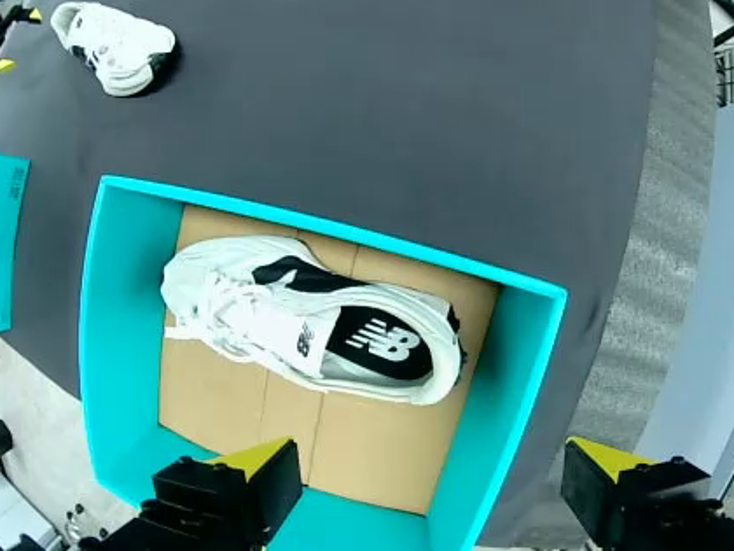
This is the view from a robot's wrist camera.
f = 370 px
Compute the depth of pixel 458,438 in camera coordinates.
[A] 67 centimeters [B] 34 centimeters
[B]

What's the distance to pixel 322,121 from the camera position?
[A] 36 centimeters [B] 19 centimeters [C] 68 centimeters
[A]

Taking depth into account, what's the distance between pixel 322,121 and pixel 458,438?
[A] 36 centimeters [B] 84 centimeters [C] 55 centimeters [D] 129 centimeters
[A]

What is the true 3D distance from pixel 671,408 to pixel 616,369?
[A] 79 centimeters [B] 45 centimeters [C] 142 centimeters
[B]

